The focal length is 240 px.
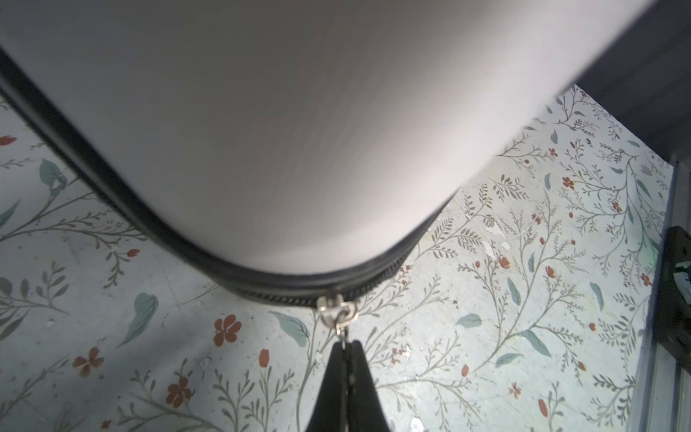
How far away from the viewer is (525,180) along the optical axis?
11.68 inches

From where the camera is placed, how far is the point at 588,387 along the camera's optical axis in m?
0.209

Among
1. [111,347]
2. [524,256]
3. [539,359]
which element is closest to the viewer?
[111,347]

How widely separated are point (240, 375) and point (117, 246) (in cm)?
11.1

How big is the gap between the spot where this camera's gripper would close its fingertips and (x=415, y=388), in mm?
112

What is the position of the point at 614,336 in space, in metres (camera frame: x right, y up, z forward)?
(0.266, -0.111, 0.239)

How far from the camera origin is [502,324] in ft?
0.689

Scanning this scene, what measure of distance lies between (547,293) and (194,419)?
302 millimetres

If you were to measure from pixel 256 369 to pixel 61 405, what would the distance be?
94mm

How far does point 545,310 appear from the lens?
228 millimetres

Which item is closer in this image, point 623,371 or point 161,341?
point 161,341

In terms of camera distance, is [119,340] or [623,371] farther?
[623,371]

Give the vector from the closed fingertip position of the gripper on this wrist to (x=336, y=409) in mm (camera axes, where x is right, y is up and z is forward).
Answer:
(-2, 4, -31)

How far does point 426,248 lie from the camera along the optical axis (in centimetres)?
22.0

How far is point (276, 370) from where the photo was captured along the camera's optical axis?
0.154 m

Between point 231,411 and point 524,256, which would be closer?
point 231,411

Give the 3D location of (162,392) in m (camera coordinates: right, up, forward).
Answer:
(-0.103, -0.092, 0.135)

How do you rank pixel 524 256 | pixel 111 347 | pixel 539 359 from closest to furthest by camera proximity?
pixel 111 347
pixel 539 359
pixel 524 256

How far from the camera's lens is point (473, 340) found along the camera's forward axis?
197mm

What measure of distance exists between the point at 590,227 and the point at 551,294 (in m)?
0.128

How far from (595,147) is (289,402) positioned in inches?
20.46

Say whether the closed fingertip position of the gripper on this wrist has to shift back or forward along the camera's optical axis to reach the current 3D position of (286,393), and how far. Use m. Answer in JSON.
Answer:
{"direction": "forward", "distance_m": 0.056}

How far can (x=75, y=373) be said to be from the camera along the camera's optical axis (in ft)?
0.422

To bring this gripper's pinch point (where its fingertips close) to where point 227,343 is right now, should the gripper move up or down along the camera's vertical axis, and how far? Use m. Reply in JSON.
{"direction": "down", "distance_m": 0.024}

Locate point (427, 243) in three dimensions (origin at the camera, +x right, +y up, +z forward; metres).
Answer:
(0.075, -0.023, 0.222)

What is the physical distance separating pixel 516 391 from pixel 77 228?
1.085 feet

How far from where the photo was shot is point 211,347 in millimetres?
149
